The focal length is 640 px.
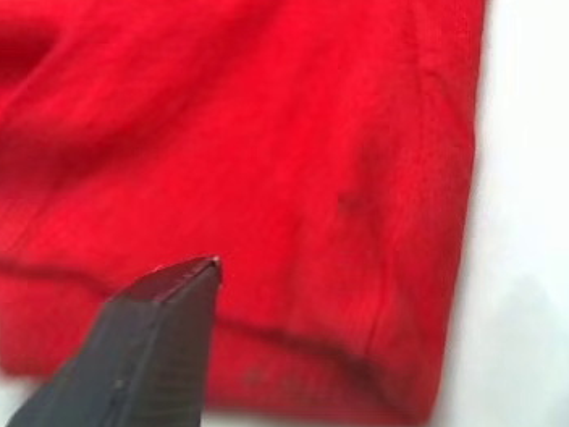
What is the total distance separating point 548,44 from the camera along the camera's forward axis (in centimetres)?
15.1

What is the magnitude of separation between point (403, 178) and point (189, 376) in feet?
0.21

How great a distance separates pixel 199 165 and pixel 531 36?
0.09m

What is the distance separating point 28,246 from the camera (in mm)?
133

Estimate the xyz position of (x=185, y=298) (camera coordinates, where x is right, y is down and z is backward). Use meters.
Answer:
(-0.013, 0.011, -0.082)

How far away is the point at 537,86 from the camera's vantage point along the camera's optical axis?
0.475 feet

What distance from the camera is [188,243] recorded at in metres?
0.13

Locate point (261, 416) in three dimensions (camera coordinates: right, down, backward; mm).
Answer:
(-4, 39, -122)

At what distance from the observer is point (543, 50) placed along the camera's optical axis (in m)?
0.15

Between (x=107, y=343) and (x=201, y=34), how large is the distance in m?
0.10

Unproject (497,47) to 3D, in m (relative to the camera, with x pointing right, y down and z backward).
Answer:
(0.052, -0.041, -0.153)

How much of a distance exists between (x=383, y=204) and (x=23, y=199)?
0.07 meters

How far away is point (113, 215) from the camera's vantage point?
13.3cm

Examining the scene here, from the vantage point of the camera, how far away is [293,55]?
0.504 feet

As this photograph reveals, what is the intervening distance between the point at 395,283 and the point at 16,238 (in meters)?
0.08

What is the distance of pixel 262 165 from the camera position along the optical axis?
13.9 centimetres

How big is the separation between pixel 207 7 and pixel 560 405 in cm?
11.7

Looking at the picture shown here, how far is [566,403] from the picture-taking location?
11.0cm
